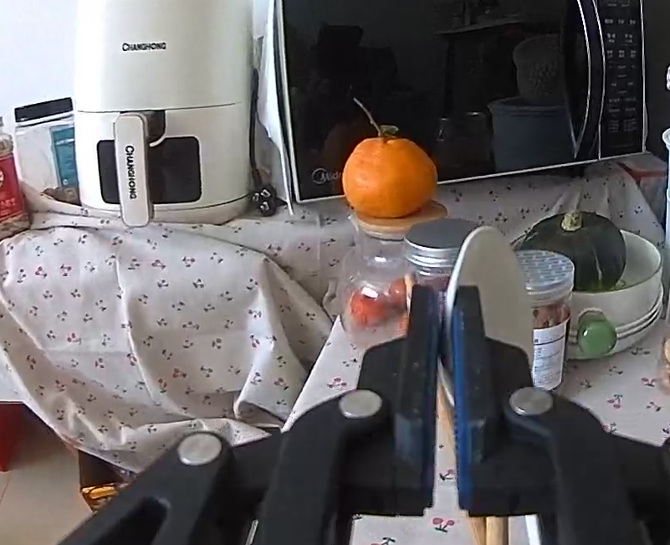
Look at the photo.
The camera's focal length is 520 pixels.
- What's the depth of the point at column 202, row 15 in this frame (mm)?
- Estimated at 513 mm.
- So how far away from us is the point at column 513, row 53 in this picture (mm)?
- Maybe 505 mm.
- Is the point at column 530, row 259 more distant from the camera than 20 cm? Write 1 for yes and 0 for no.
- 1
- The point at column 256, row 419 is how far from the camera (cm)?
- Its depth is about 61.6 cm.
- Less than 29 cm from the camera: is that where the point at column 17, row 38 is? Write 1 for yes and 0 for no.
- 0
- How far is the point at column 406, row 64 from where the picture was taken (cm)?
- Estimated at 49.7 cm.
